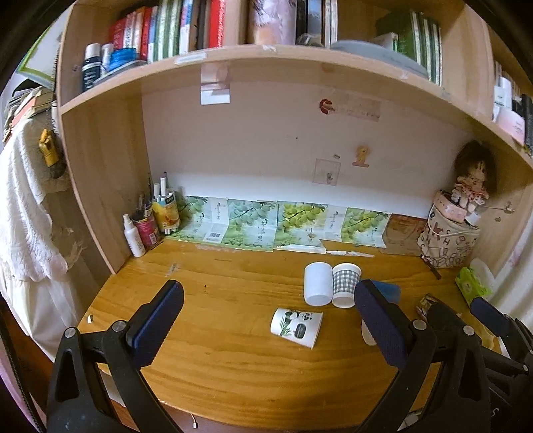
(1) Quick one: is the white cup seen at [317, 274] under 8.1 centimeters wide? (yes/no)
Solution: Yes.
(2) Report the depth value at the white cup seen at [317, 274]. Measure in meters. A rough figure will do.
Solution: About 0.42 meters.
